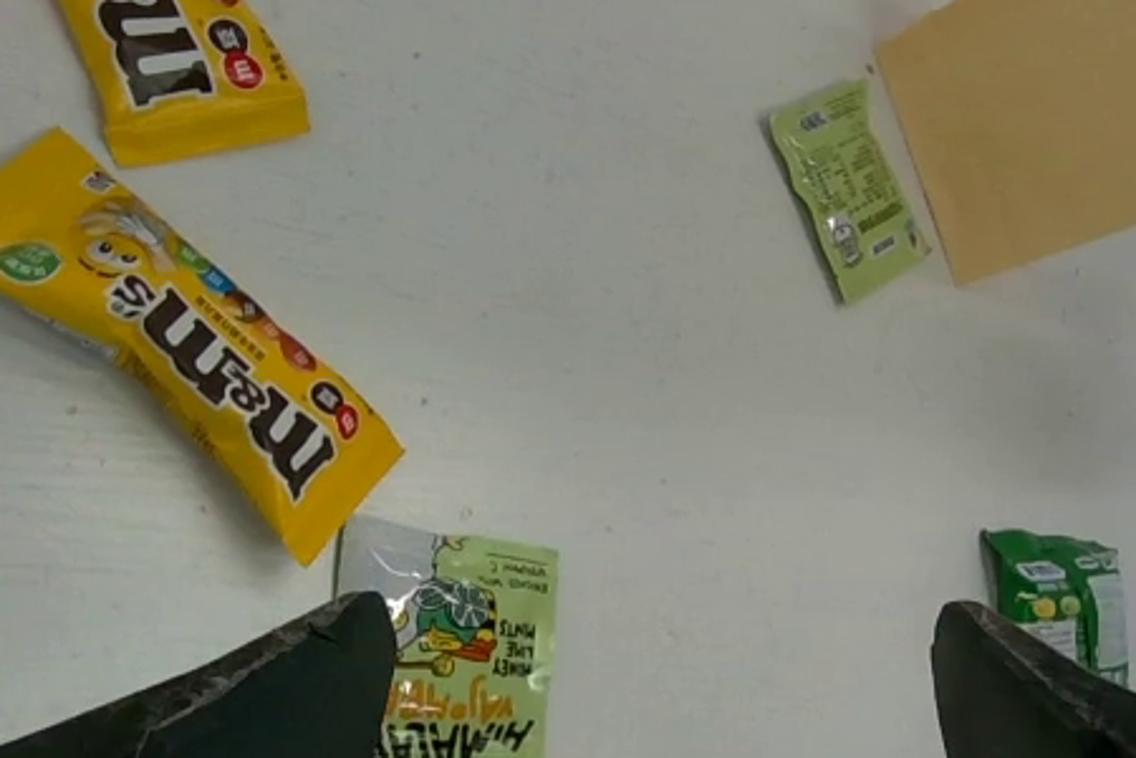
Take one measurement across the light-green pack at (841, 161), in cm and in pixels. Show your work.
Physical size ≈ 10.7 cm
Edge pixels: (813, 94), (890, 278)
Apparent size = sqrt((890 - 813)^2 + (278 - 94)^2) = 199 px
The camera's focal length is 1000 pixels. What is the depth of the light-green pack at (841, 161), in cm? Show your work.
Distance from the camera = focal length * physical size / apparent size = 1000 * 10.7 / 199 = 53.8 cm
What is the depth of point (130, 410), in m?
0.308
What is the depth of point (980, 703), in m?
0.126
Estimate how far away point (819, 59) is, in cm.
54.7
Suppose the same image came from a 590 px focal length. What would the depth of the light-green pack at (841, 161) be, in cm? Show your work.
Distance from the camera = focal length * physical size / apparent size = 590 * 10.7 / 199 = 31.7 cm
